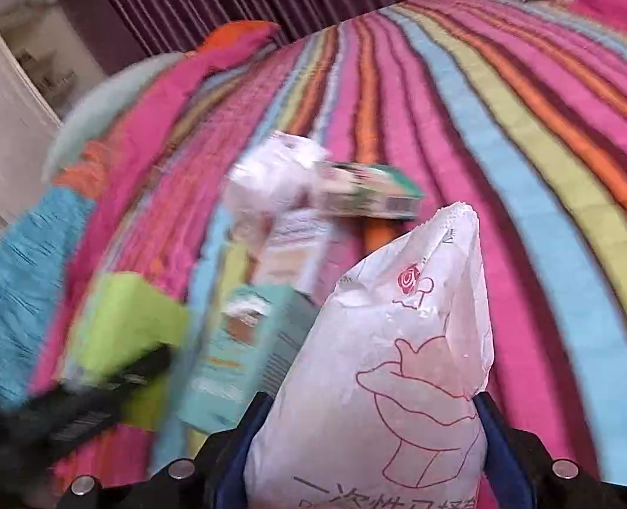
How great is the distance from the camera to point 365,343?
91mm

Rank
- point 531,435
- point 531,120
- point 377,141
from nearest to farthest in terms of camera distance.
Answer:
1. point 531,435
2. point 531,120
3. point 377,141

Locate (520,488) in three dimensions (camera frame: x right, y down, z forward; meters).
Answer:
(0.045, 0.052, 0.058)

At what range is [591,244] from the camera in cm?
15.9

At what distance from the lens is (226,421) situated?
15.1cm

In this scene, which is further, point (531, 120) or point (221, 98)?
point (221, 98)

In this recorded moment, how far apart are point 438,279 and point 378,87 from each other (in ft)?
1.36

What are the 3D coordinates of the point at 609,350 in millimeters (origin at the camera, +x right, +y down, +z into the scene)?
(135, 40, 120)

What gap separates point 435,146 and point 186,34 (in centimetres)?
275.8

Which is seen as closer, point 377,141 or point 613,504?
point 613,504

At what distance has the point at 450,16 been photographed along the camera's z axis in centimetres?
63.6

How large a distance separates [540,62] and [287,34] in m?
2.41

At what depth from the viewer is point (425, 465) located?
0.252 ft

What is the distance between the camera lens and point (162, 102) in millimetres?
732

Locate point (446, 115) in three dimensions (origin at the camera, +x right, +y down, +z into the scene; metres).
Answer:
(0.123, -0.140, 0.318)

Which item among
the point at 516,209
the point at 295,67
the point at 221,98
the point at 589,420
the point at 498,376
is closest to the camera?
the point at 589,420

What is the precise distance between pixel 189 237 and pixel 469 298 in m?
0.36

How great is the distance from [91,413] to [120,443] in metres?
0.15

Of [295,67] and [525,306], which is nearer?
[525,306]

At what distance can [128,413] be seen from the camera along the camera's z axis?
176 millimetres

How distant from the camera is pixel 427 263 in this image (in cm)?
10.8

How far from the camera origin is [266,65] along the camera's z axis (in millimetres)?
1017
